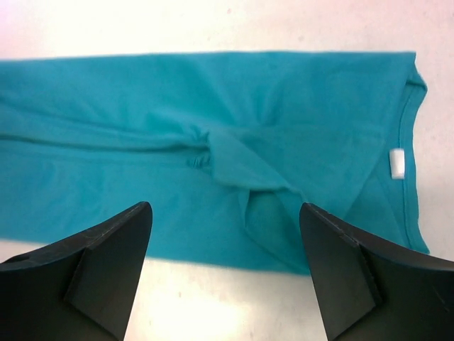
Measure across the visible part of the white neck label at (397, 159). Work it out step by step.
Real size ≈ 2.9 cm
Edges: (397, 148), (397, 179)
Size in pixels = 179 - 148 = 31 px
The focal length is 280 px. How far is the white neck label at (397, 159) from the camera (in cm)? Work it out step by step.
Distance = focal length * real size / size in pixels = 280 * 2.9 / 31 = 26.2 cm
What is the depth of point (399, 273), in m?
0.060
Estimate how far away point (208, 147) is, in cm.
27.8
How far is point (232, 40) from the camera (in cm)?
30.1
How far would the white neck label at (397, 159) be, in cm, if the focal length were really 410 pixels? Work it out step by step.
Distance = focal length * real size / size in pixels = 410 * 2.9 / 31 = 38.4 cm
